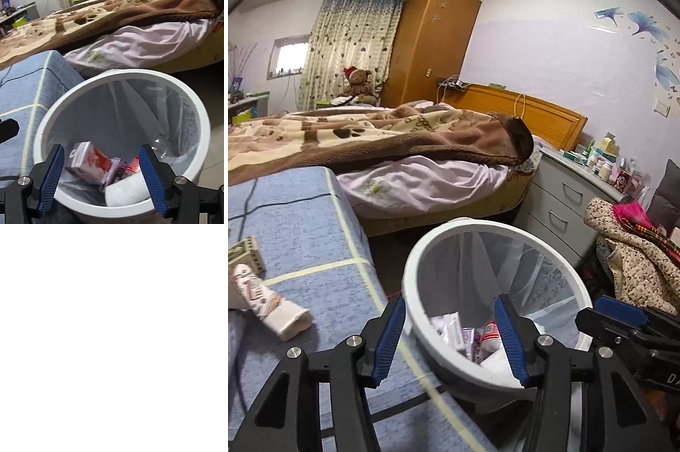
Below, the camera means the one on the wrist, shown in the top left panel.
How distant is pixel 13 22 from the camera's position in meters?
2.050

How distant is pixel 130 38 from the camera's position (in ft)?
1.938

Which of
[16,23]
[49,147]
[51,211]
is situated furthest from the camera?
[16,23]

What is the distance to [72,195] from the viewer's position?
19.1 cm

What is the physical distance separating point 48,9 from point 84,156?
2.858 metres

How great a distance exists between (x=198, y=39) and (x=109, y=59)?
376 millimetres

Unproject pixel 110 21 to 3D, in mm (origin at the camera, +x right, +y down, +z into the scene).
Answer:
(-4, -359, 596)

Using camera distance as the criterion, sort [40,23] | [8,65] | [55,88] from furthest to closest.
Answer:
[40,23], [8,65], [55,88]

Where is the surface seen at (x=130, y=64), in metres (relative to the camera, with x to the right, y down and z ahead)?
(0.071, -0.176, 0.599)

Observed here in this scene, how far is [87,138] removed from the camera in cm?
31.6

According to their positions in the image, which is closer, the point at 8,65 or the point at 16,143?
the point at 16,143

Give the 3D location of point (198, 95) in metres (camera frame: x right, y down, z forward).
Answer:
(0.510, -0.091, 0.889)

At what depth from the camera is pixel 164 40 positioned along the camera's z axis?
22.70 inches

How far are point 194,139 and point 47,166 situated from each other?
19.1 centimetres

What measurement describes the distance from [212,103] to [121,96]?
2.472 ft

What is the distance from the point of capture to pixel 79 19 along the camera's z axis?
0.883 metres

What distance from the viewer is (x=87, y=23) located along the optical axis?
865mm

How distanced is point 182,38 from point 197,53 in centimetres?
13.0

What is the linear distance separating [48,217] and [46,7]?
9.696ft

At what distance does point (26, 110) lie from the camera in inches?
11.68

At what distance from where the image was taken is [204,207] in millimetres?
66

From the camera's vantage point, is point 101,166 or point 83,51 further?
point 83,51

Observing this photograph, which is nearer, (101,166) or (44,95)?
(101,166)
